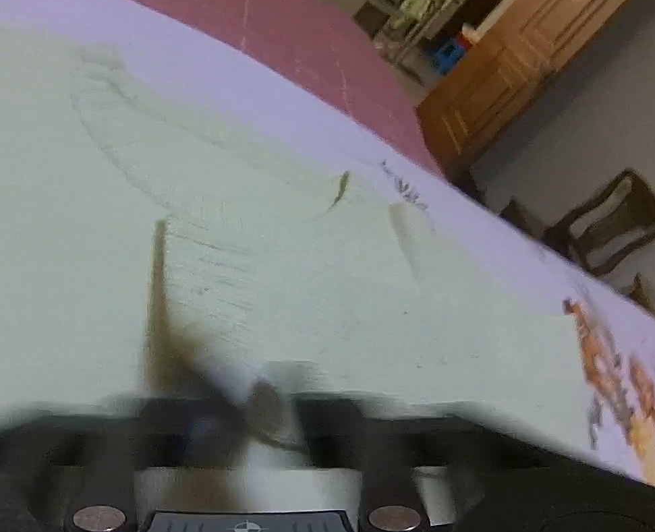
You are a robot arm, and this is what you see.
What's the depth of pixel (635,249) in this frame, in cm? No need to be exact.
~210 centimetres
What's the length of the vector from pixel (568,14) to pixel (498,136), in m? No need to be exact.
~0.91 metres
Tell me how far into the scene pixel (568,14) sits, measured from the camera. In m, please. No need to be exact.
~2.53 metres
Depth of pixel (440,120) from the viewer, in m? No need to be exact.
~3.28 metres
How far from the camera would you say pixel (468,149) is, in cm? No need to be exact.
~294 centimetres
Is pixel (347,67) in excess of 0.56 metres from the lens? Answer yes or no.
Yes
